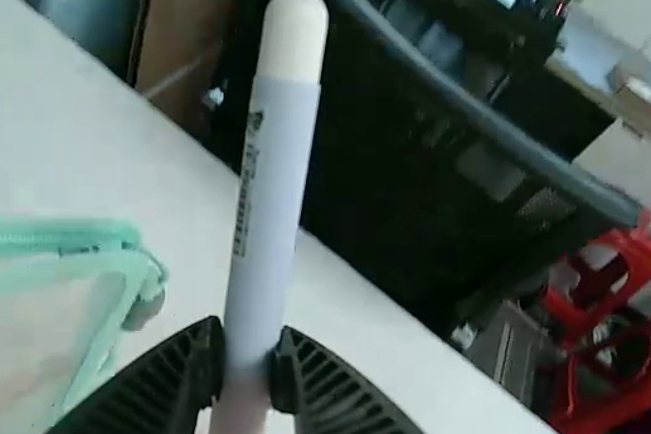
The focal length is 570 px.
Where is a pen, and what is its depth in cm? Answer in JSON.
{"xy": [257, 194], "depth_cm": 12.1}
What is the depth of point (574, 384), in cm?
168.9
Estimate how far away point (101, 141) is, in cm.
52.9
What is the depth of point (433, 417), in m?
0.500
